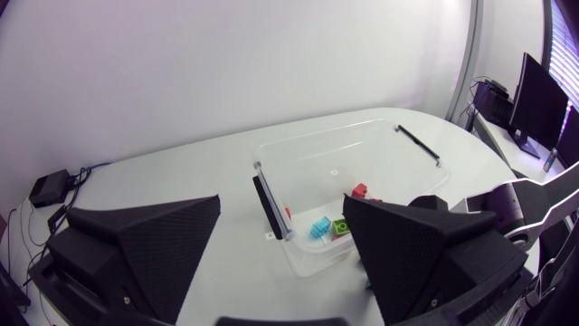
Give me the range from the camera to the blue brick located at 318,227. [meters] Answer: 0.352 m
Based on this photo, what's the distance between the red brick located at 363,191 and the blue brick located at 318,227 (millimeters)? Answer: 137 mm
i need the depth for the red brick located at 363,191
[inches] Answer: 16.4 in
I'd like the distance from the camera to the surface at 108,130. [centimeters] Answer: 47.0 cm
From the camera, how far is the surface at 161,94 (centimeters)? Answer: 49.4 cm
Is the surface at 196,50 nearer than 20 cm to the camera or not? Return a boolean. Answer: false
